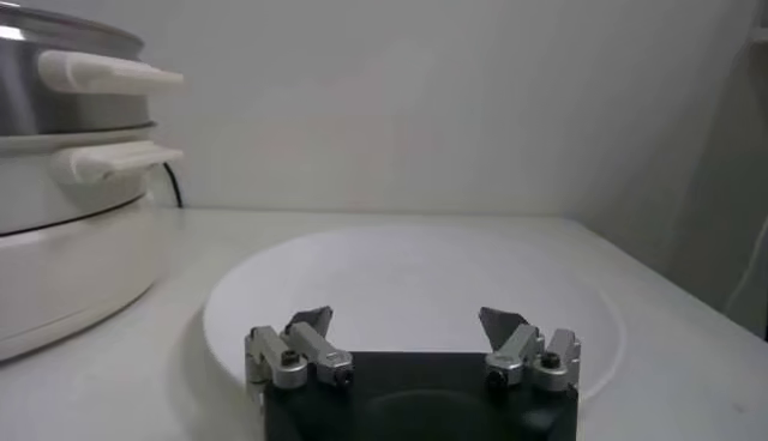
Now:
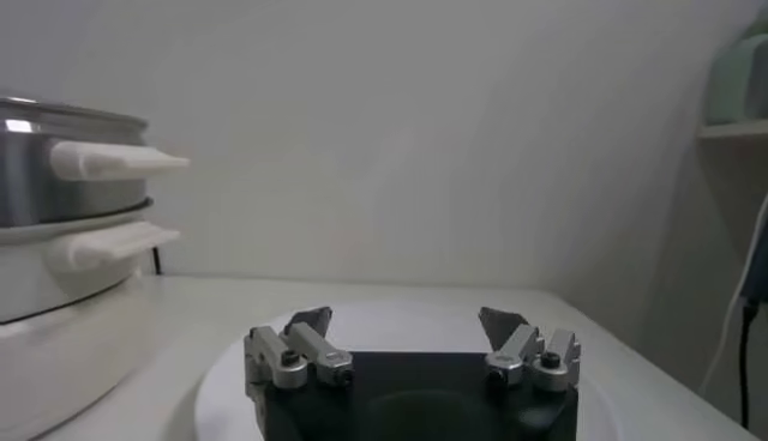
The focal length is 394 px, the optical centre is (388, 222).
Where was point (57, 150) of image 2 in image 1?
[43, 58]
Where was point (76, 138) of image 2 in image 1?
[66, 48]
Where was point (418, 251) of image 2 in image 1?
[433, 179]
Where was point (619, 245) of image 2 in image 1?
[647, 169]
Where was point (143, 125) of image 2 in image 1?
[137, 42]
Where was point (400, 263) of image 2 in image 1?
[414, 191]
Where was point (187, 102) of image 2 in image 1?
[191, 29]
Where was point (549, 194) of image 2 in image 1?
[572, 116]
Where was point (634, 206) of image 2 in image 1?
[666, 127]
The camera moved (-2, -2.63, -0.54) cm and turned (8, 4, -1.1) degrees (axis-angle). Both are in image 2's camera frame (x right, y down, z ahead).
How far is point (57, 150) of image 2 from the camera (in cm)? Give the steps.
In image 1: (43, 58)
Lens distortion: small
Without the rotation = (43, 58) rotated by (-8, -4, 1.1) degrees = (13, 104)
Disparity in y = 104 − 150 = -46 px
Pixels from centre = 104 − 222 = -118 px
Depth = (focal length × move down − pixels from centre × move ahead) ÷ disparity = (394 × (-2.63) − (-118) × (-0.54)) ÷ (-46) = (-1036.22 − 63.72) ÷ (-46) = -1099.94 ÷ (-46) = 23.9 cm
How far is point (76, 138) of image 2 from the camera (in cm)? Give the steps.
In image 1: (66, 48)
Lens distortion: small
Without the rotation = (66, 48) rotated by (-8, -4, 1.1) degrees = (39, 96)
Disparity in y = 96 − 138 = -42 px
Pixels from centre = 96 − 222 = -126 px
Depth = (focal length × move down − pixels from centre × move ahead) ÷ disparity = (394 × (-2.63) − (-126) × (-0.54)) ÷ (-42) = (-1036.22 − 68.04) ÷ (-42) = -1104.26 ÷ (-42) = 26.3 cm
